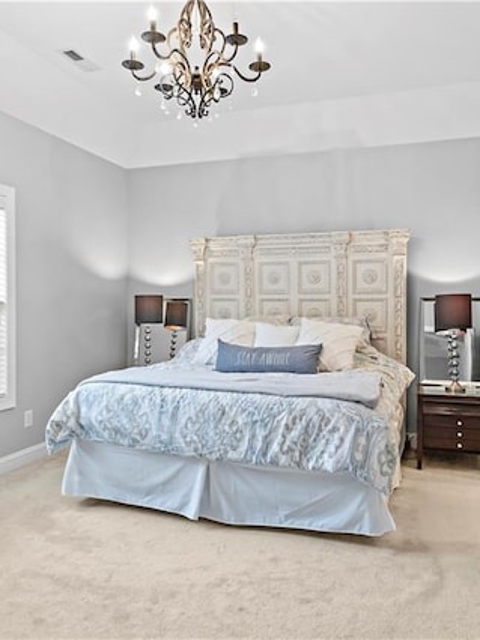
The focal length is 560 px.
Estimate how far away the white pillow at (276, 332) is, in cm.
434.0
